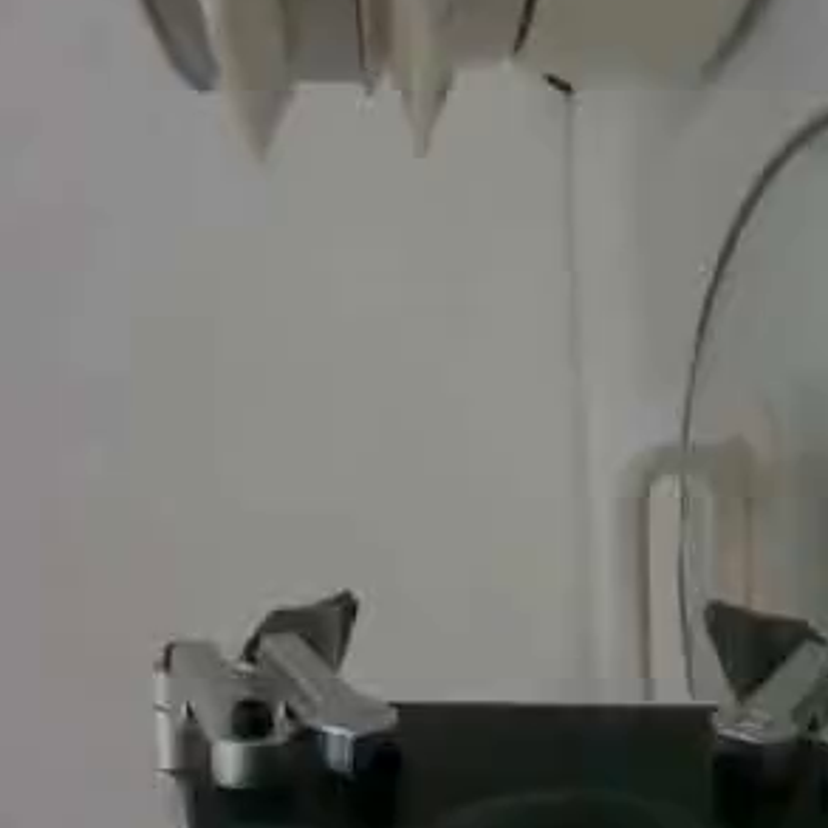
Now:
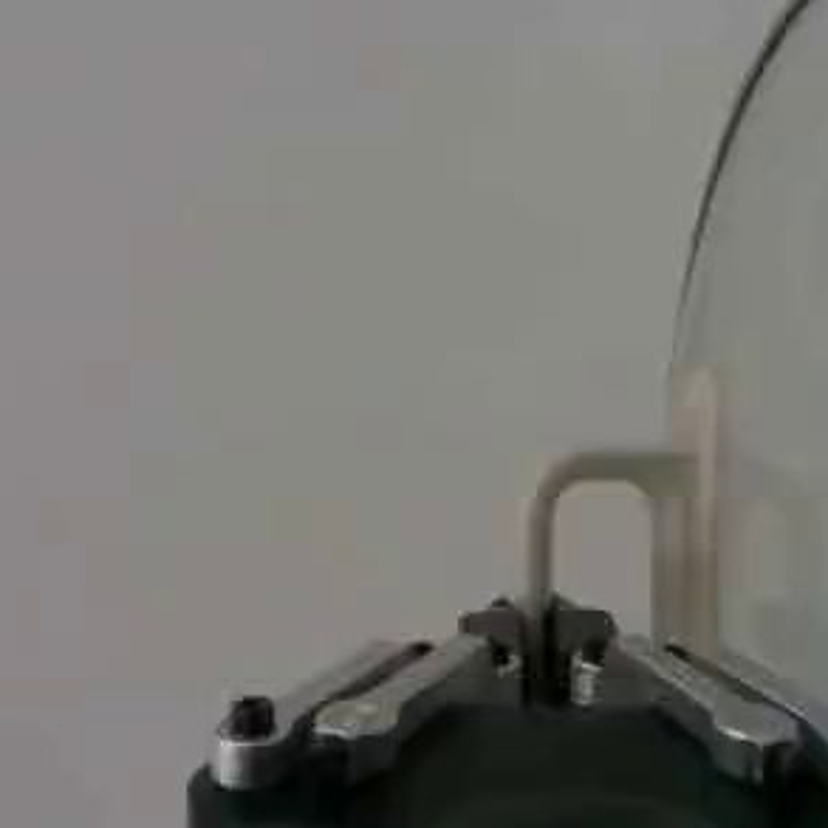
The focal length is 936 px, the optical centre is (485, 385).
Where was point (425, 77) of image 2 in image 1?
[144, 231]
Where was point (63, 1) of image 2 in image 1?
out of view
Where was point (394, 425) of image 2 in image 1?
[97, 523]
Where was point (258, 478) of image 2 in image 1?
out of view
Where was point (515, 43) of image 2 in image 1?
[222, 208]
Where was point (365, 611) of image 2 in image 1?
[60, 688]
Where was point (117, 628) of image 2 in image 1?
out of view
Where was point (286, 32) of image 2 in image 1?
[26, 184]
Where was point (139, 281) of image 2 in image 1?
out of view
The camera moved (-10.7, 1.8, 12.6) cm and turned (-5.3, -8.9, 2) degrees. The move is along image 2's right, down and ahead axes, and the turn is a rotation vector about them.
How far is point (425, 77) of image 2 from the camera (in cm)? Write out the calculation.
In image 1: (144, 231)
Lens distortion: small
Corrected for the turn = (144, 231) rotated by (5.3, 8.9, -2) degrees = (290, 158)
Shift in x = 290 - 425 = -135 px
Pixels from centre = 290 - 485 = -195 px
Depth = (focal length × move right - pixels from centre × move ahead) / shift = (936 × (-10.7) - (-195) × 12.6) / (-135) = (-10015.2 - (-2457)) / (-135) = -7558.2 / (-135) = 56.0 cm
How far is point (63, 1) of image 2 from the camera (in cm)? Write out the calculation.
In image 1: out of view, so can't triangulate
Estimated depth ≈ 56.9 cm
